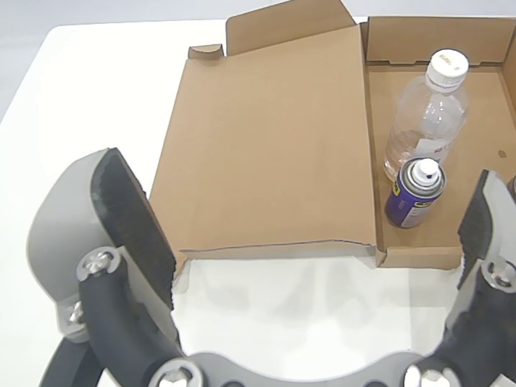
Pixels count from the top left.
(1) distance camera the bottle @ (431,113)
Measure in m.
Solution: 0.303 m, roughly.
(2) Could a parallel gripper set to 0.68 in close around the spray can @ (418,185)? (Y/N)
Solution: N
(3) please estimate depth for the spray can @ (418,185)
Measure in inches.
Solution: Somewhere near 12.3 in.
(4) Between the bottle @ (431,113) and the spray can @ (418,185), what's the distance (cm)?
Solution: ~6.5 cm
